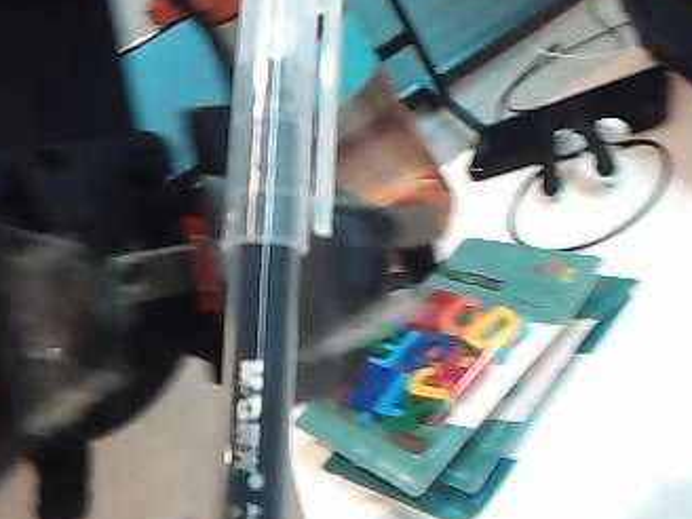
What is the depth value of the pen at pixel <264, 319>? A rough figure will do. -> 0.1 m
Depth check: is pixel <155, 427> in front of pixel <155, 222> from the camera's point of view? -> no
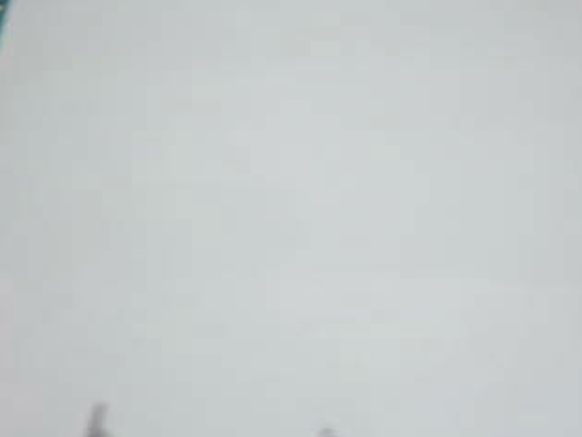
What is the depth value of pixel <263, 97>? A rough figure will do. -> 0.4 m
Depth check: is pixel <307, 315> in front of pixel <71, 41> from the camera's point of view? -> yes
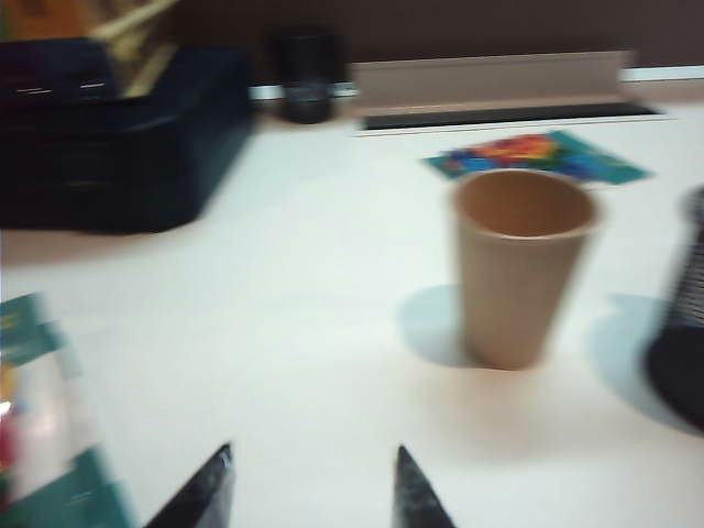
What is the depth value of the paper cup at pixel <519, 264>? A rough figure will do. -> 0.2 m
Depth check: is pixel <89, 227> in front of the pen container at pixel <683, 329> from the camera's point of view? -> no
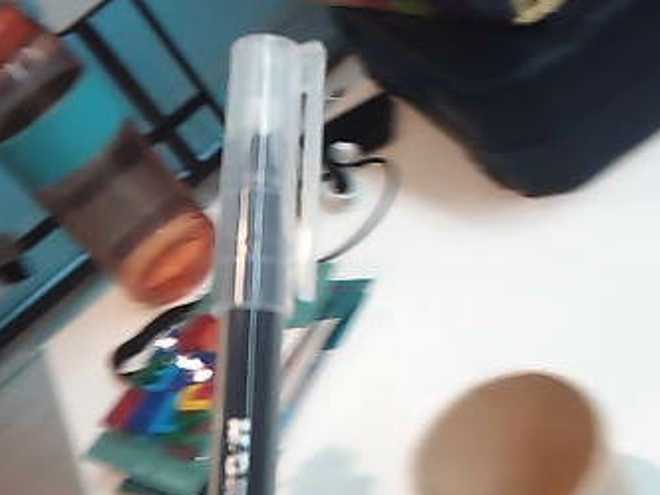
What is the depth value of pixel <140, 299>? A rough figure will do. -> 0.8 m
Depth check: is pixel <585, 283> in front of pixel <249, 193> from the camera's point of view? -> no
